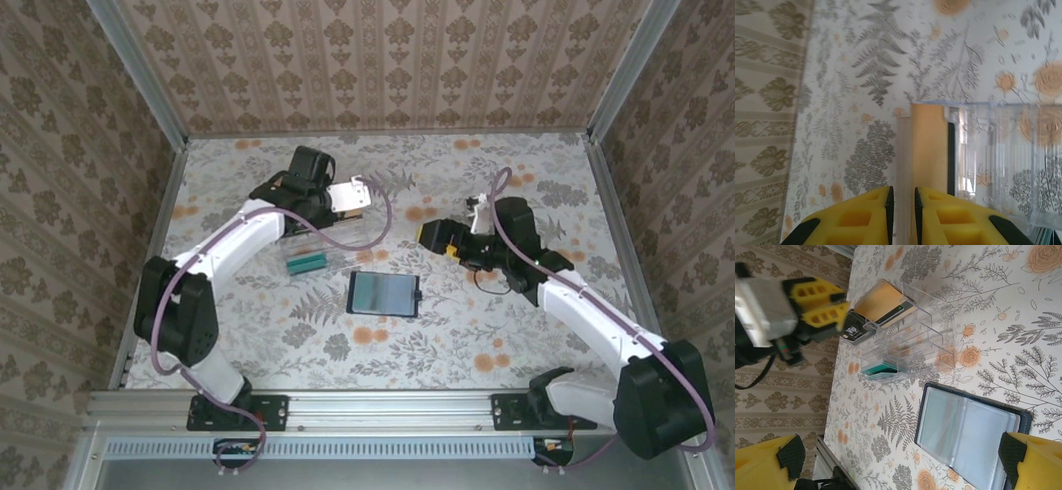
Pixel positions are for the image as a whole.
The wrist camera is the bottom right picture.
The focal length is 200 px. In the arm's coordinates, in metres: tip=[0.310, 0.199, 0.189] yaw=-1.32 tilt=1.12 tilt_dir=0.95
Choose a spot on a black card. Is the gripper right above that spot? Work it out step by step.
Black card: pixel (855, 329)
Where the gripper would land: (1044, 434)
Gap right in the image ≈ -0.226 m
Gap up in the image ≈ 0.186 m
Image right, in the arm's axes = (cos(yaw), sin(yaw)) = (cos(-1.32), sin(-1.32)) = (0.248, -0.969)
Image up, in the arm's axes = (-sin(yaw), cos(yaw)) = (0.969, 0.248)
Move = gap right · image right + gap up · image up = -0.226 · (0.248, -0.969) + 0.186 · (0.969, 0.248) = (0.124, 0.265) m
Target = tip + move = (0.310, 0.199) + (0.124, 0.265) = (0.434, 0.464) m
Distance to move = √(0.124² + 0.265²) = 0.293 m
Lined up (within 0.02 m)? 0.293 ≥ 0.02, so no
